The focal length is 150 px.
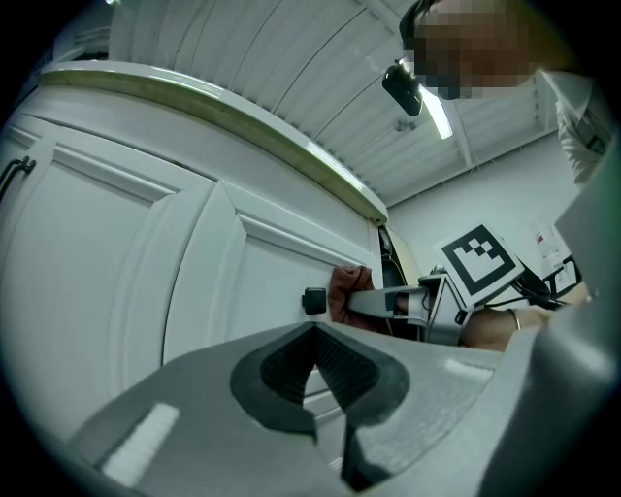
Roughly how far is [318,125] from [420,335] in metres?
2.450

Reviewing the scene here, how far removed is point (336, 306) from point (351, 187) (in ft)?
0.708

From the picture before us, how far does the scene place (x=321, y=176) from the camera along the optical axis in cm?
24.5

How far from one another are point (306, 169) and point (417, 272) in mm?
2446

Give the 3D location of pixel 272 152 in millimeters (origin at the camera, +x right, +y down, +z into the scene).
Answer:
(-62, -155, 205)

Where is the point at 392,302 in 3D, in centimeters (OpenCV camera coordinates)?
(8.4, 5.5, 13.5)

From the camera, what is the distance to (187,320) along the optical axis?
93mm

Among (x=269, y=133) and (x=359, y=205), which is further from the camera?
(x=359, y=205)

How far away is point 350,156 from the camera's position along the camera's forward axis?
2.111m

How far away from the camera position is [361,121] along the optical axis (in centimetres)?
155.7

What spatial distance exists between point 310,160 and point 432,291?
24.4cm

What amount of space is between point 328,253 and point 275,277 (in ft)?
0.285

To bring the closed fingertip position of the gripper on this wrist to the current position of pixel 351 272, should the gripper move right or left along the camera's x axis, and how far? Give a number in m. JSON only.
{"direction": "right", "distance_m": 0.047}

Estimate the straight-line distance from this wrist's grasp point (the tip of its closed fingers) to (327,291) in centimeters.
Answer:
9.3

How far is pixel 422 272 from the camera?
2.014m

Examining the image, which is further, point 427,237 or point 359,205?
point 427,237

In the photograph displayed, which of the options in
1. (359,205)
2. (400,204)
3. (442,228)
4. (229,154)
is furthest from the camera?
(400,204)

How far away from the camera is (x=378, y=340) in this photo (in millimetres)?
74

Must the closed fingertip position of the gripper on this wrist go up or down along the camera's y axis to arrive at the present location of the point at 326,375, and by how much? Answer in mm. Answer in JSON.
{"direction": "down", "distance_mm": 40}

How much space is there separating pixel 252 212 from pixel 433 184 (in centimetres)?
310.4

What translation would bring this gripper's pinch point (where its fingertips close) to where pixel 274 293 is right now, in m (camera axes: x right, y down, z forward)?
(-0.048, -0.005, 0.044)

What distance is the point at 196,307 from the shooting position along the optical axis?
10.1 cm

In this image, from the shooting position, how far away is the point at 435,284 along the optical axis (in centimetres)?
11.0

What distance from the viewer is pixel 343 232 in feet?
0.868

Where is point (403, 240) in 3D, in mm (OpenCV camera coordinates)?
(1531, -151, 2194)

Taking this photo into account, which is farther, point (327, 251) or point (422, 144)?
point (422, 144)

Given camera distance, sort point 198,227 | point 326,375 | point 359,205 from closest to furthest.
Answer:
1. point 326,375
2. point 198,227
3. point 359,205
